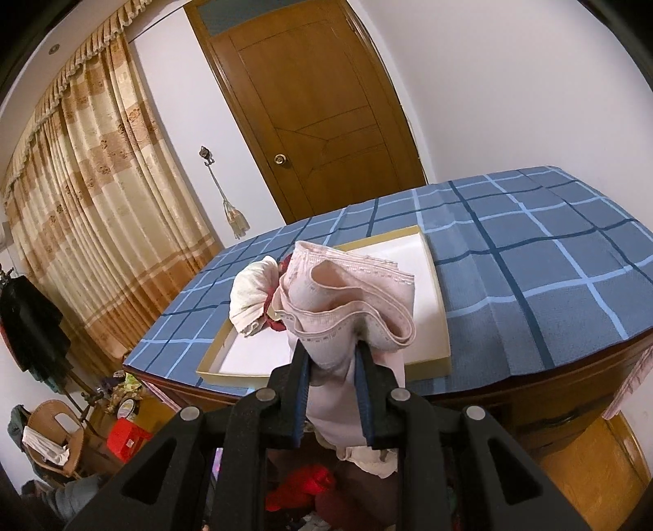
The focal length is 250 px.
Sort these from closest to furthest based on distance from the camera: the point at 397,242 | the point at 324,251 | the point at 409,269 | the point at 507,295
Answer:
1. the point at 324,251
2. the point at 507,295
3. the point at 409,269
4. the point at 397,242

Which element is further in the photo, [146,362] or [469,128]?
[469,128]

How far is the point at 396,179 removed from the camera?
4.563 ft

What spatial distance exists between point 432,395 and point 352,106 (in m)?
1.449

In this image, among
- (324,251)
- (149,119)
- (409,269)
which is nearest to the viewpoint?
(324,251)

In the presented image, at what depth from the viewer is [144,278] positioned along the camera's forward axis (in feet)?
4.542

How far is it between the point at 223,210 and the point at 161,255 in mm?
503

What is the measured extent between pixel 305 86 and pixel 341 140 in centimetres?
39.1

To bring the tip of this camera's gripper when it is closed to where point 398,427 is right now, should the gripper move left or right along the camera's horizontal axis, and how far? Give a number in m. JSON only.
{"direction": "right", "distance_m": 0.020}

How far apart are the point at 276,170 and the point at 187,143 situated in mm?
597

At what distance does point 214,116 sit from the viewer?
109.5 centimetres

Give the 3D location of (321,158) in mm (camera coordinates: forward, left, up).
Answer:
(1303, 44, 696)

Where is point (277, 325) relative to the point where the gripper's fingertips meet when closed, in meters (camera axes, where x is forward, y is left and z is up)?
(0.208, 0.072, -0.025)

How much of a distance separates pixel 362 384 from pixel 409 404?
0.077 ft

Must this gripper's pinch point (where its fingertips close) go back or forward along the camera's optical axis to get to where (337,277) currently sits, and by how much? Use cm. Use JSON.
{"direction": "back", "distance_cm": 2.4}

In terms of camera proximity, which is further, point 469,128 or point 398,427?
point 469,128

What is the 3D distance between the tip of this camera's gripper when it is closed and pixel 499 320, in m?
0.184

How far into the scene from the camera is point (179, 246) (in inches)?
52.07

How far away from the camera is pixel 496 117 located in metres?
0.595

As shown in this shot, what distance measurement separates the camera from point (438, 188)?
564 mm

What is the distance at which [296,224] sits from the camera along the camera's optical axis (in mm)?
749

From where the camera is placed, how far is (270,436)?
0.064m

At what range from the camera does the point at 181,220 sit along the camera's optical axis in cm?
122.4

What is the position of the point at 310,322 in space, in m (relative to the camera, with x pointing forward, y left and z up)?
(0.097, 0.007, -0.016)

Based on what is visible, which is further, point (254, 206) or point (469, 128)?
point (254, 206)

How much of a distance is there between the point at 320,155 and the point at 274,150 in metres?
0.263

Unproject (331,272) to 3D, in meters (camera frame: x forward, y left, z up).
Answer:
(0.105, -0.001, 0.004)
